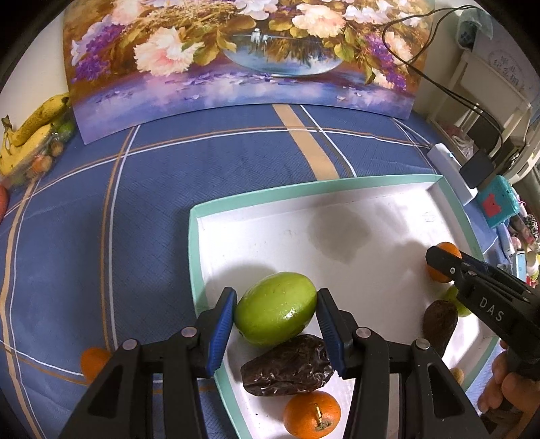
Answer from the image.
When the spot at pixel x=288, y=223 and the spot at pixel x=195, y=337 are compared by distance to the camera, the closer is the spot at pixel x=195, y=337.
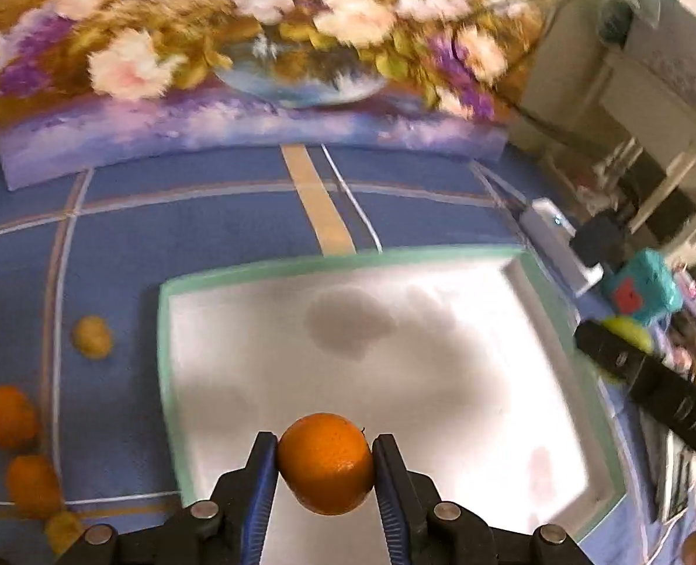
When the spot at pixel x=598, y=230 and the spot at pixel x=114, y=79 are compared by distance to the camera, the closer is the spot at pixel x=114, y=79.
